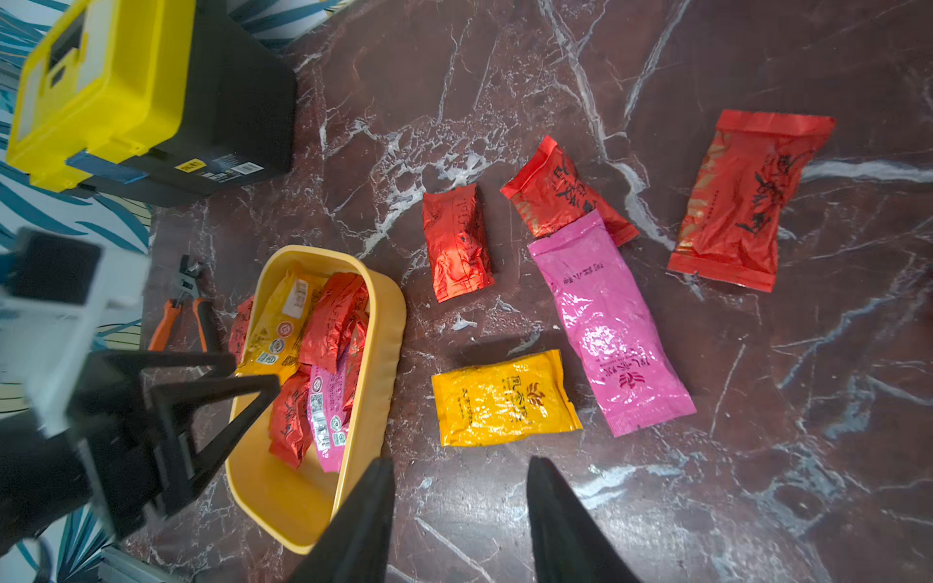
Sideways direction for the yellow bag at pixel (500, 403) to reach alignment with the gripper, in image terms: left.
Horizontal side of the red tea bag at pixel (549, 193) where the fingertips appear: left
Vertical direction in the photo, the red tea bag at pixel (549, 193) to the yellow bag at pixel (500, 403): down.
